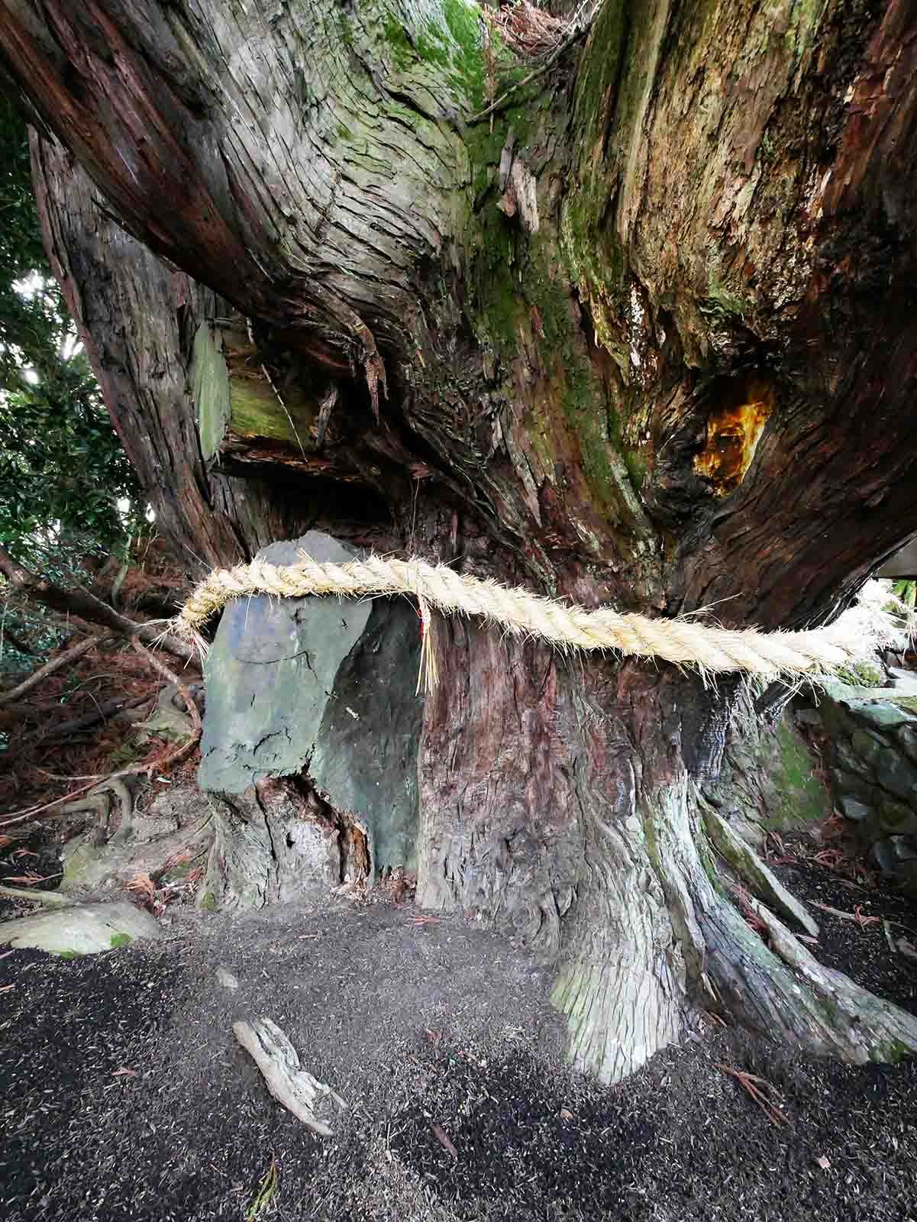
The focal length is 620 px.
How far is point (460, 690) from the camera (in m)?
2.17
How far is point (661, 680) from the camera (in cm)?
174.6
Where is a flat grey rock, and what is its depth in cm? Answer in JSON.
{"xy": [319, 703], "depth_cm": 202.2}
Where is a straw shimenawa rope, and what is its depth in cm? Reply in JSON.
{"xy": [556, 616], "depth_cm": 169.0}
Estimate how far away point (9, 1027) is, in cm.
160.2
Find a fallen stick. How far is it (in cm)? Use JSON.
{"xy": [286, 1073], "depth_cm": 150.6}
